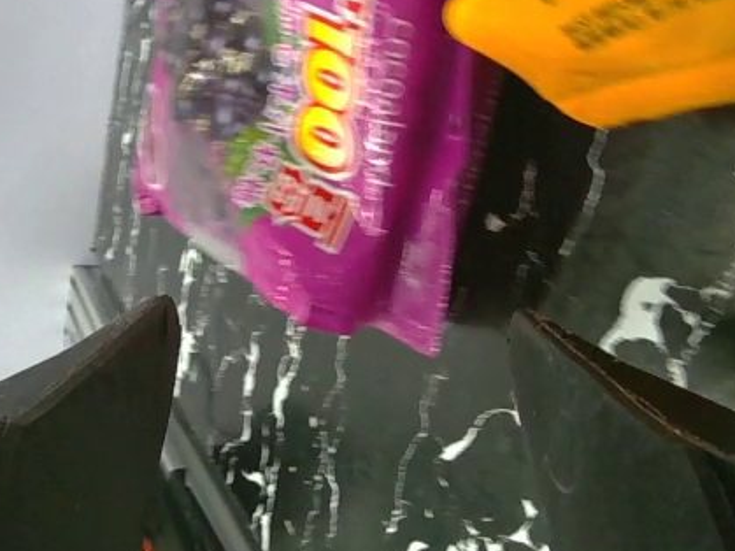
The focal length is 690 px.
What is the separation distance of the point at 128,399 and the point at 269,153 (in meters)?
0.104

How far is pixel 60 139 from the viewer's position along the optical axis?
0.635m

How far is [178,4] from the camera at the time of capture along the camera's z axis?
237mm

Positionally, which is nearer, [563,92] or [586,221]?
[563,92]

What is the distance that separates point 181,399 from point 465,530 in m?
0.257

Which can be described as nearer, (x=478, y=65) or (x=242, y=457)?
(x=478, y=65)

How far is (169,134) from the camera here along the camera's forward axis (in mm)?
236

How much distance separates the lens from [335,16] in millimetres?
177

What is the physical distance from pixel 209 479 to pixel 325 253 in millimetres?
247

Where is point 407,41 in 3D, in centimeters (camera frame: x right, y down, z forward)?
(1.0, -5.8, 16.8)

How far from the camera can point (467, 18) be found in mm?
124

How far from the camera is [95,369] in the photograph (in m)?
0.101

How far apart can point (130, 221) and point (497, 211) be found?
1.291ft

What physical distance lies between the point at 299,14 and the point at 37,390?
0.131 meters

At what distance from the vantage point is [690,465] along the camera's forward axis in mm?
74

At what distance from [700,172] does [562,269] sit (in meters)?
0.045

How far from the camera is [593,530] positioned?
102 millimetres

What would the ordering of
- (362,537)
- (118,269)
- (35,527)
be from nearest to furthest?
1. (35,527)
2. (362,537)
3. (118,269)

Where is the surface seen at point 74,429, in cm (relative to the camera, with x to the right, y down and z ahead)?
(-3.9, 2.1, 9.2)

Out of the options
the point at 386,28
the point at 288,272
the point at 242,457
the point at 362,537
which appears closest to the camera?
the point at 386,28

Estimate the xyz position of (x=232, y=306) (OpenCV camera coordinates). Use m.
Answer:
(-0.073, 0.016, 0.369)

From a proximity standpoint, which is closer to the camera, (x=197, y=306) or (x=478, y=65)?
(x=478, y=65)

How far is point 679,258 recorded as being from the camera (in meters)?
0.162
